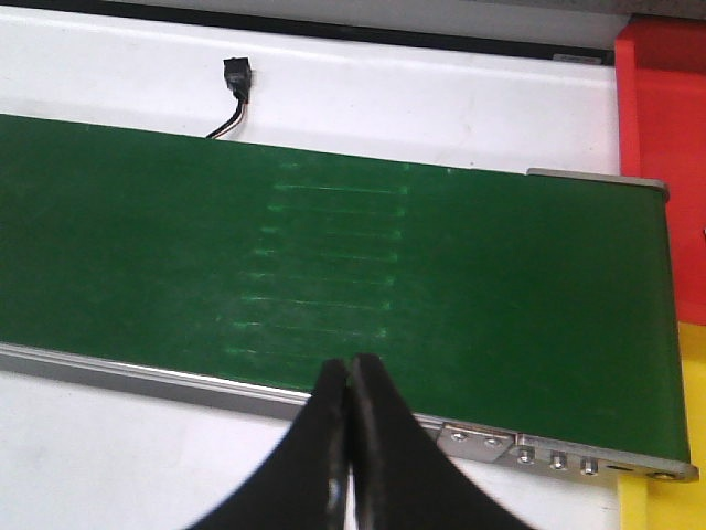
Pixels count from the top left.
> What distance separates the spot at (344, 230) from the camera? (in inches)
12.1 in.
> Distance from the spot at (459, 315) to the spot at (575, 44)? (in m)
0.295 m.
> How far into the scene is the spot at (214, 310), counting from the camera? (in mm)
288 mm.
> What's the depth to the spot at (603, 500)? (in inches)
11.7 in.
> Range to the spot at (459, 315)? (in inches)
11.0 in.
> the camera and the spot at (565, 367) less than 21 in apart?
Yes.
